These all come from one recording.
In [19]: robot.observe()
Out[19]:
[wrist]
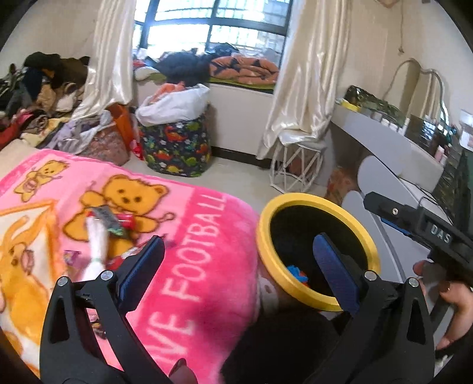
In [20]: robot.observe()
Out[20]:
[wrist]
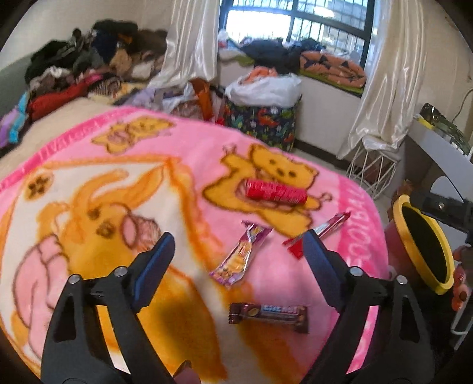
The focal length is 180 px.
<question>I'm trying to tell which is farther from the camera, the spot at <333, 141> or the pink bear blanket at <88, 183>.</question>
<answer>the spot at <333, 141></answer>
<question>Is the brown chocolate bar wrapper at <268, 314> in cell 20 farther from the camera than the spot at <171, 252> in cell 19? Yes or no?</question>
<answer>no</answer>
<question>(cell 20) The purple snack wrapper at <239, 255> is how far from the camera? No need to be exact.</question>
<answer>7 inches</answer>
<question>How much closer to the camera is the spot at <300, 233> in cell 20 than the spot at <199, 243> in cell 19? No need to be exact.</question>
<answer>2 inches</answer>
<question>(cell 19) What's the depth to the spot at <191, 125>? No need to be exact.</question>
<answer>41 inches</answer>
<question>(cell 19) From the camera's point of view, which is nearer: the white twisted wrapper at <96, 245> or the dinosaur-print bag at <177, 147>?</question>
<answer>the white twisted wrapper</answer>
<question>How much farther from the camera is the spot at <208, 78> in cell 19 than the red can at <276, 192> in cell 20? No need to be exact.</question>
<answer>38 inches</answer>
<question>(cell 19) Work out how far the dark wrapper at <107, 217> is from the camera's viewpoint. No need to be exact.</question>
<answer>8 inches</answer>
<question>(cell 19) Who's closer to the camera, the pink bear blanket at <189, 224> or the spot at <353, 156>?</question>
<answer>the pink bear blanket at <189, 224></answer>
